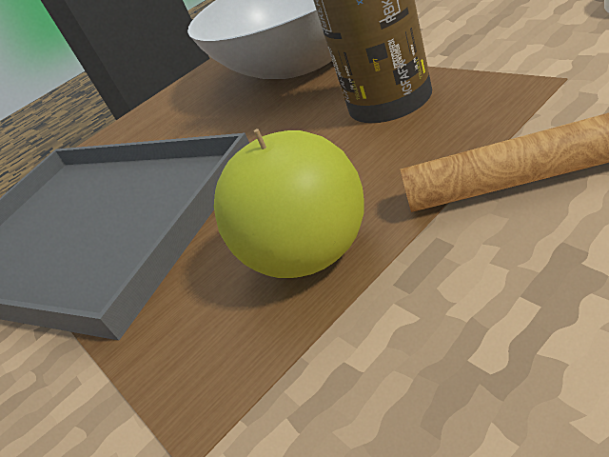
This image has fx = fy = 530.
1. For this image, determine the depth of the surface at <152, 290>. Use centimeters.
32.3
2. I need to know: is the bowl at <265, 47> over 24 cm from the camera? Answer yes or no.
yes
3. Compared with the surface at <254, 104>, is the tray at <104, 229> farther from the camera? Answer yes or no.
no
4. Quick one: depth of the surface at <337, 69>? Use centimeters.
38.1
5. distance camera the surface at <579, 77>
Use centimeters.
34.8
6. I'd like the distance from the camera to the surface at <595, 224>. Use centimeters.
25.2
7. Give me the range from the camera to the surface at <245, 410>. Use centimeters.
23.7
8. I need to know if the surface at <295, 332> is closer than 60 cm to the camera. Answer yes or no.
yes
